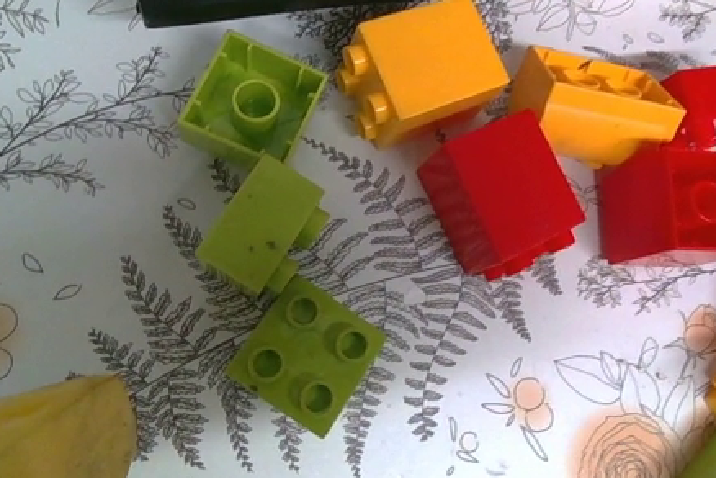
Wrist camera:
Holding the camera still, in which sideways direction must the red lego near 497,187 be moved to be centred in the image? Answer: left
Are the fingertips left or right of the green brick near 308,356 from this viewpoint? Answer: right
